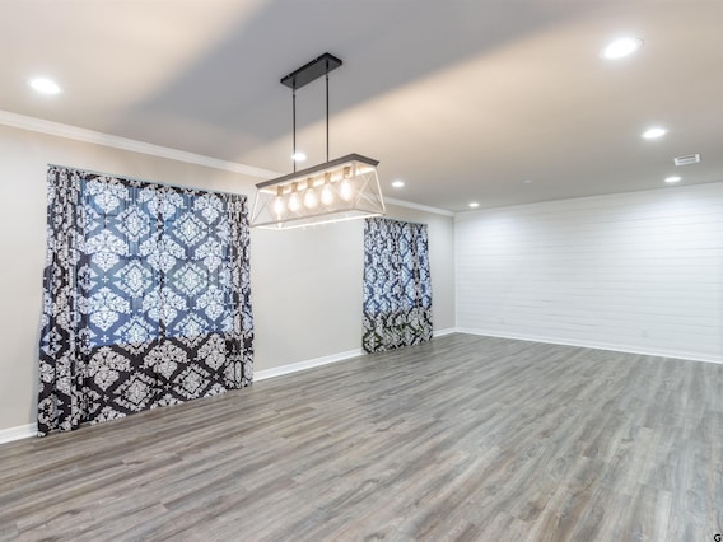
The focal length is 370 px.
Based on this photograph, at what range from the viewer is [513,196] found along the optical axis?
278 inches

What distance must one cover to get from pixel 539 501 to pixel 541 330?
594cm

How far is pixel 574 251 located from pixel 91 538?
7973mm

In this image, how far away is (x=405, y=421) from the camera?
3673 mm

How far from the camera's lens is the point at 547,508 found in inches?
93.0

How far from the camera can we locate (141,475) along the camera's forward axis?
2.67m

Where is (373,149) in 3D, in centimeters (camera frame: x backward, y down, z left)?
(-423, -137, -13)

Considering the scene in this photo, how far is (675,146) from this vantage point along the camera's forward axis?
4293mm

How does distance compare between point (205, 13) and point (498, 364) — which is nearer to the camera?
point (205, 13)

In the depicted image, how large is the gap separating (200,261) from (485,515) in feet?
12.3

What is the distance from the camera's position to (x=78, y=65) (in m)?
2.42

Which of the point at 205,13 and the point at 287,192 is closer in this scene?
the point at 205,13

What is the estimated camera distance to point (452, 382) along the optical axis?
4967 mm

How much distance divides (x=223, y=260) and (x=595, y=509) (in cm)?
419

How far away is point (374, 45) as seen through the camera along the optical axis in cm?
229

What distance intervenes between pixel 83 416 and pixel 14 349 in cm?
87

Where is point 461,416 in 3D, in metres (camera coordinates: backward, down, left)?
(-3.81, 1.47, -1.00)

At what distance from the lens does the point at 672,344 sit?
641 cm

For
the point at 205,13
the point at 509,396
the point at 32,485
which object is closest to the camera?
the point at 205,13

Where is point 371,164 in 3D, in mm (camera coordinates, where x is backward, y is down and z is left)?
(-2443, -692, -59)

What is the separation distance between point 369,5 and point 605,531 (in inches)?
124

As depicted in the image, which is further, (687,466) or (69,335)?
(69,335)

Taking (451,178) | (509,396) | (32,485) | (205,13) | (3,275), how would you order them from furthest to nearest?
(451,178), (509,396), (3,275), (32,485), (205,13)
